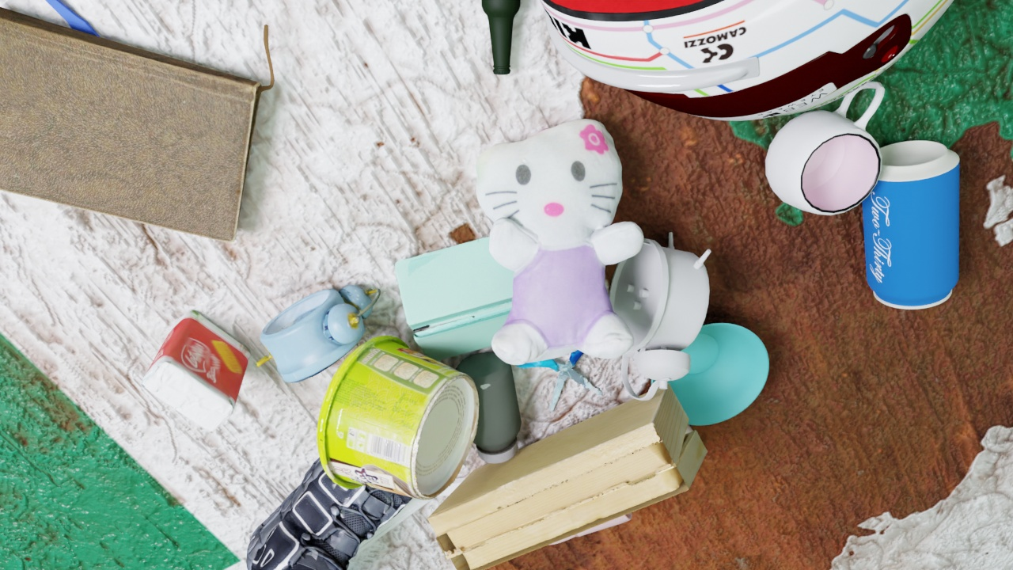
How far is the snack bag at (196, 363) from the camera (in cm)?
66.2
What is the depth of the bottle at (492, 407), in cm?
74.5
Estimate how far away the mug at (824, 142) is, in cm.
64.7
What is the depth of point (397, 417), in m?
0.622
